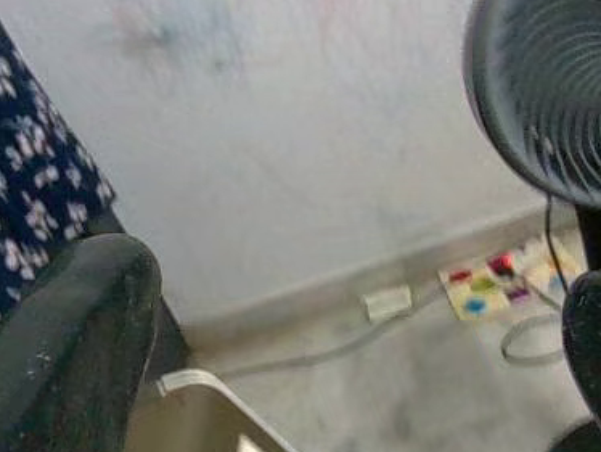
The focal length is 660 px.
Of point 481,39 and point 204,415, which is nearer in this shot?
point 204,415

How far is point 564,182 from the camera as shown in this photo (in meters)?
0.551

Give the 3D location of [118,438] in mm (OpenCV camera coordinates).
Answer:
(-24, 28, 87)

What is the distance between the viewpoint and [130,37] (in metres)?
1.252

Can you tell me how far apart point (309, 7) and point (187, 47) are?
24.5 centimetres

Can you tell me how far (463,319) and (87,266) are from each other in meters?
1.281

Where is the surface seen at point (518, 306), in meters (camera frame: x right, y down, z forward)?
(0.433, 0.161, 1.278)

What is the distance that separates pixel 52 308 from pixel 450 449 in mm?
1074

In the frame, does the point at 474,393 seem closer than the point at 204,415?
No

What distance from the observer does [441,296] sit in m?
1.387

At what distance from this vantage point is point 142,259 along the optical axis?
0.311 ft

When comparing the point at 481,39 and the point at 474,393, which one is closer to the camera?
the point at 481,39

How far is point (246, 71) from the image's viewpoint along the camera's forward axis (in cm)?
128.4

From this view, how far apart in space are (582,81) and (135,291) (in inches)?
20.46

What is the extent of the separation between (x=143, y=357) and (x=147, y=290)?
1.0 centimetres

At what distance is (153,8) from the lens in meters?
1.232

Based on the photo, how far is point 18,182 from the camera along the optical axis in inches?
38.75

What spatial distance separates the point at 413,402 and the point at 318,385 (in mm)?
208

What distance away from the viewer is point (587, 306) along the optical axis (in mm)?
96

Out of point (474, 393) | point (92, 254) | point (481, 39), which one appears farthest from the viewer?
point (474, 393)

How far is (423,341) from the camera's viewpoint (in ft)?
4.216

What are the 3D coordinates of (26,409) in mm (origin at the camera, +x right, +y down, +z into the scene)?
(-25, 17, 61)

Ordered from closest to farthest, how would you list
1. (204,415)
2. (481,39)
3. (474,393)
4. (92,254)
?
(92,254) < (204,415) < (481,39) < (474,393)
